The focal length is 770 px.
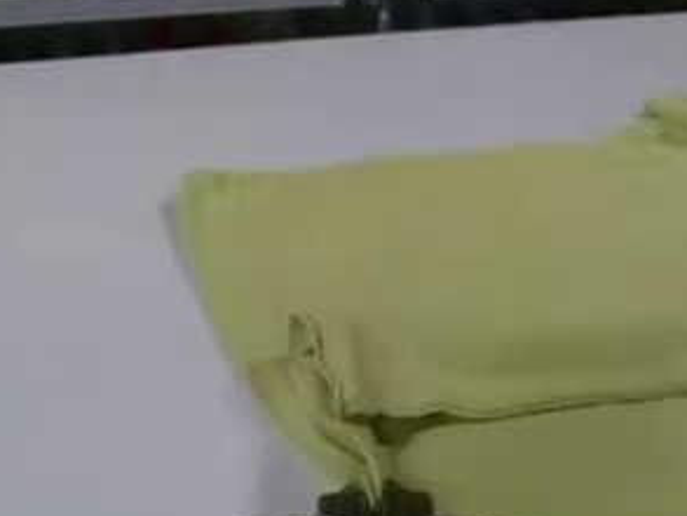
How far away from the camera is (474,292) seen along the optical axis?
32.1 cm

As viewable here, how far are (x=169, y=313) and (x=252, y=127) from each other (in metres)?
0.190

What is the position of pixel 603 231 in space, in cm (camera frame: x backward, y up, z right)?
(-36.4, 1.2, 12.2)

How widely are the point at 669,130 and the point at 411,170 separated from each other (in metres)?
0.177

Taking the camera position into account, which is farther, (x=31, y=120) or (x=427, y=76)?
(x=427, y=76)

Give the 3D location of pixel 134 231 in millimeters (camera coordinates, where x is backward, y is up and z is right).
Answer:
(-375, 13, -102)

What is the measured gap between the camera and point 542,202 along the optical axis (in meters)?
0.387

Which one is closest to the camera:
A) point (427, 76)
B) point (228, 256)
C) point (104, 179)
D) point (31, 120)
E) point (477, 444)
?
point (477, 444)

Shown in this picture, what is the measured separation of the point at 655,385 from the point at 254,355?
149mm

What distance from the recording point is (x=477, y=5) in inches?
53.64

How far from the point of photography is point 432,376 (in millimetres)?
277

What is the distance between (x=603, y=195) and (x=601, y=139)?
3.44 inches

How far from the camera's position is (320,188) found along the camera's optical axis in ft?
1.305

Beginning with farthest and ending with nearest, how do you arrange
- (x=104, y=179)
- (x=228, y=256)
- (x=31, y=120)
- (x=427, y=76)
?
1. (x=427, y=76)
2. (x=31, y=120)
3. (x=104, y=179)
4. (x=228, y=256)

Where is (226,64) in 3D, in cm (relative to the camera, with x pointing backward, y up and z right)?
(-56.8, 13.9, -8.5)

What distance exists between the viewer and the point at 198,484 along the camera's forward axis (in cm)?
24.2

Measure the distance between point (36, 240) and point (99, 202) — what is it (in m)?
0.043

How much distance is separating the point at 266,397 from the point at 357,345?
40mm

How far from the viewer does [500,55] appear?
598mm

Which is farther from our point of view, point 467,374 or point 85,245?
point 85,245

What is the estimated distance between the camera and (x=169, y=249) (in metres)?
0.361

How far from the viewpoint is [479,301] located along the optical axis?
0.315 m

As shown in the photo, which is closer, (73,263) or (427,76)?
(73,263)
